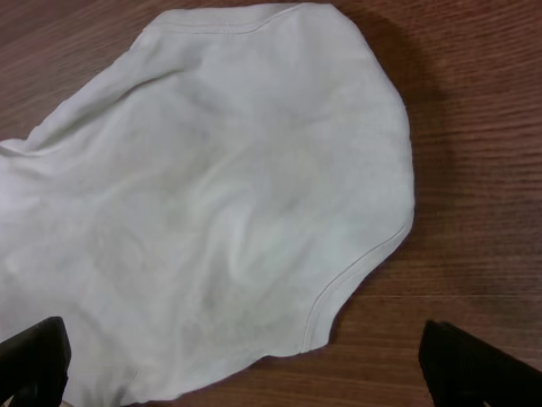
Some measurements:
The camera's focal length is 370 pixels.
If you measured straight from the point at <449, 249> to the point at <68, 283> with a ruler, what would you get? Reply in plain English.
I'd say 248 mm.
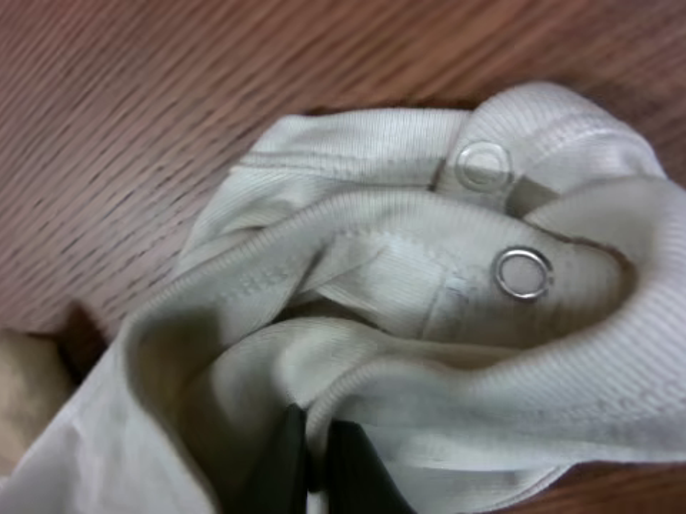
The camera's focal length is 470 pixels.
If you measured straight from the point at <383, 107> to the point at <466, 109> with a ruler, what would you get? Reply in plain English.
I'd say 16 mm.
